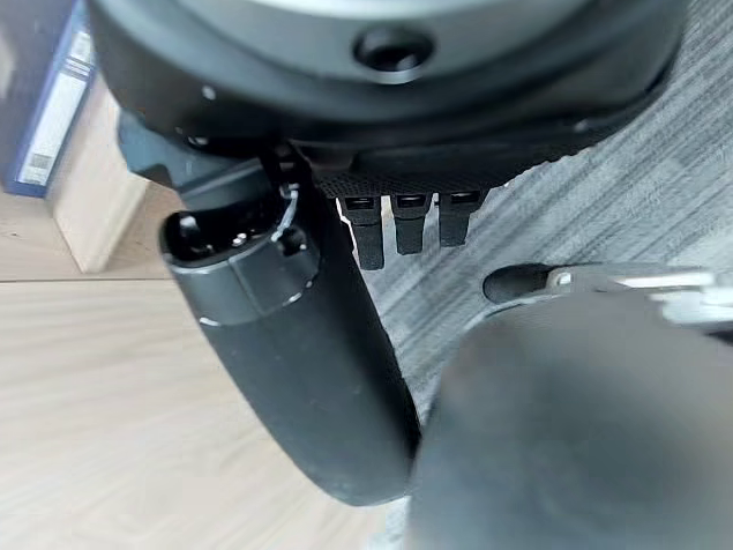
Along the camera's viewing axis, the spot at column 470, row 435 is 5.4 cm out.
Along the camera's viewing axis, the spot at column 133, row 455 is 32.5 cm out.
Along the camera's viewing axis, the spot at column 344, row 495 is 8.7 cm out.
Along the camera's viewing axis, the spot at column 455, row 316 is 61.4 cm out.
